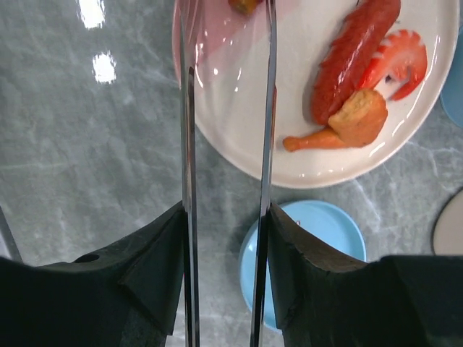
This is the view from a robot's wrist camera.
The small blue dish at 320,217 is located 13 centimeters from the end effector's fingertips.
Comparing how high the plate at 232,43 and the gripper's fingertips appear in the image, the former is higher.
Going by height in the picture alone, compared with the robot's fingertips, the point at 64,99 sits higher.
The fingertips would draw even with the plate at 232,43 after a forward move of 11 centimeters.
